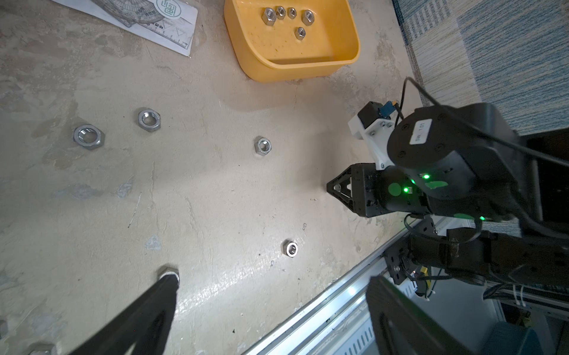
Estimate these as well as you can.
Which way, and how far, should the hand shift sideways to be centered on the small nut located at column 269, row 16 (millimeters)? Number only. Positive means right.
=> -11
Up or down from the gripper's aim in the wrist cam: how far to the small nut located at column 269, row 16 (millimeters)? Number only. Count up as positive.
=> 161
